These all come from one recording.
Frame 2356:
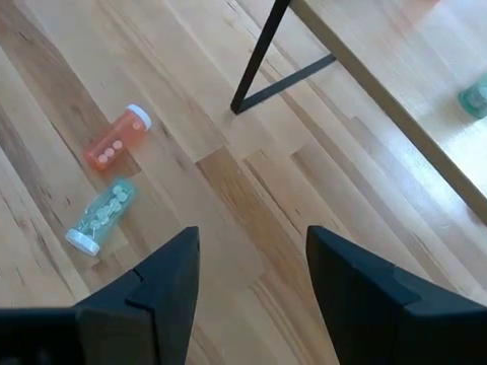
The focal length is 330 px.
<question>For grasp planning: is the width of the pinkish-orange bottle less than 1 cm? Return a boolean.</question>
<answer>False</answer>
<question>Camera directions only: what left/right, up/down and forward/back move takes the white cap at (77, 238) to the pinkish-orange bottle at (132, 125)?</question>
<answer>Right 2.2 cm; up 9.4 cm; forward 6.3 cm</answer>
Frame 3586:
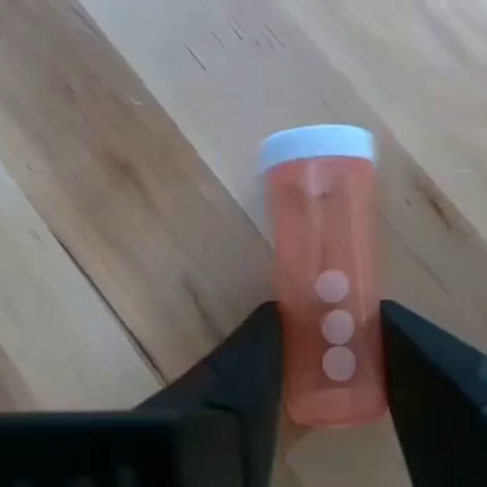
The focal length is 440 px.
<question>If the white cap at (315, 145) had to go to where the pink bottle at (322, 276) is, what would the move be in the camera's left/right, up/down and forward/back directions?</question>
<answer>Right 0.1 cm; down 2.8 cm; back 0.1 cm</answer>
